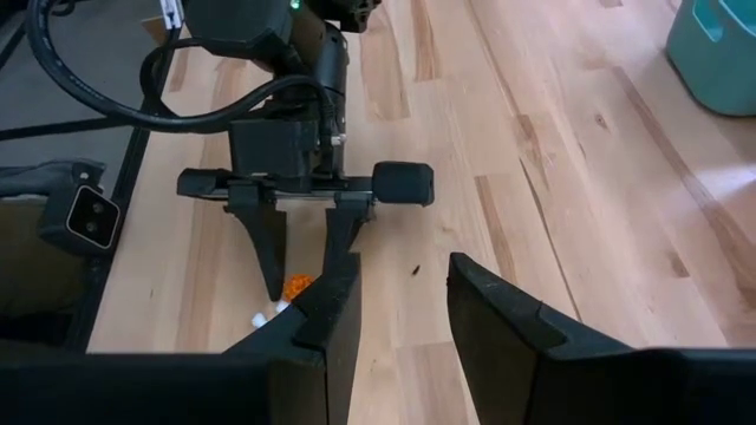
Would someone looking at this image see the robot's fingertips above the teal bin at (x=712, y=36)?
no
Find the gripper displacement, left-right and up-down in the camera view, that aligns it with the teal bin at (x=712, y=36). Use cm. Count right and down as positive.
+27.4, -8.2
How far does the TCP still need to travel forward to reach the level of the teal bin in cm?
25.8
